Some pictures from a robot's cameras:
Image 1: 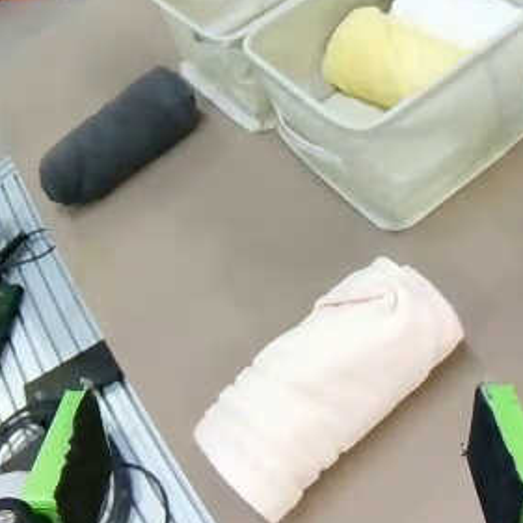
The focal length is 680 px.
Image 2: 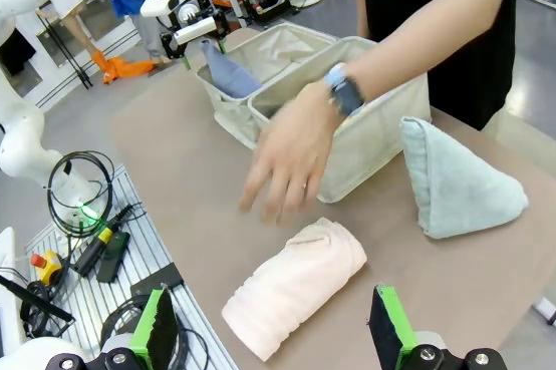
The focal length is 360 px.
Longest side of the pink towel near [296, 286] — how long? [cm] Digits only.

21.5

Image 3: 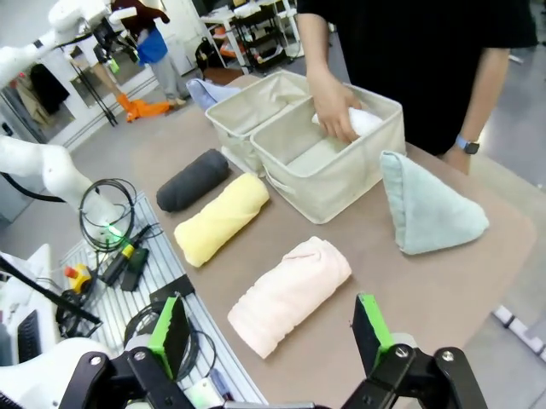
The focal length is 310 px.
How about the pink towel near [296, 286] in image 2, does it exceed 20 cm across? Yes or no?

no

